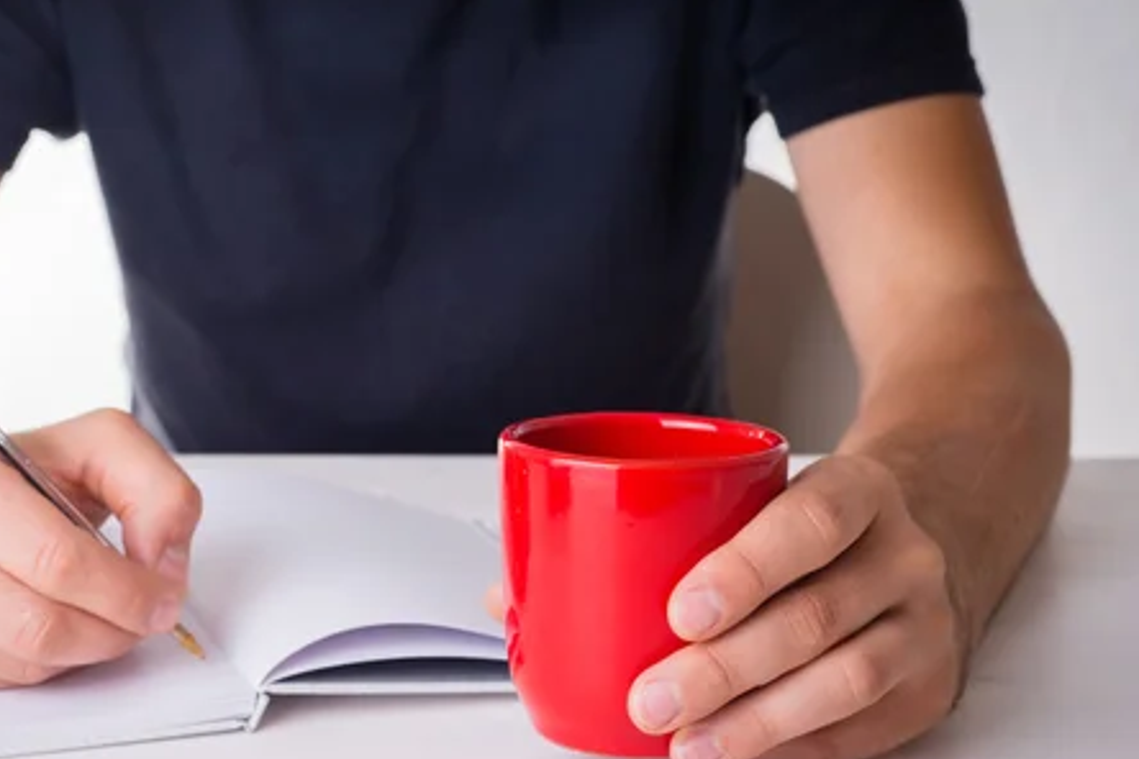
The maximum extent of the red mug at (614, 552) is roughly 8.4 centimeters.
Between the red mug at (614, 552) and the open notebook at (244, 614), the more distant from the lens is the open notebook.
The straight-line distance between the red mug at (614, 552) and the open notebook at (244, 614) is 14.8 centimeters.
